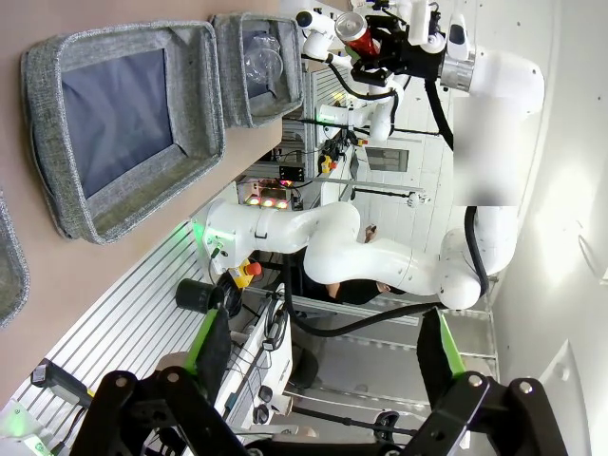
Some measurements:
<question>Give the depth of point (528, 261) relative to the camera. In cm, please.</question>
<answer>Roughly 289.8 centimeters.</answer>
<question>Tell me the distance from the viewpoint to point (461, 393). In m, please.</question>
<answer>About 0.085 meters from the camera.</answer>
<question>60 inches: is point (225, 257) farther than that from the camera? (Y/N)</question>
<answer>N</answer>
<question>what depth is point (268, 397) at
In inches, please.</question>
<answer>Looks like 48.8 inches.</answer>
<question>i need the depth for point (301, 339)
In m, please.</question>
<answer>I'd say 3.498 meters.</answer>
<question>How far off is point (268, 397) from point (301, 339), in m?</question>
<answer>2.311 meters</answer>
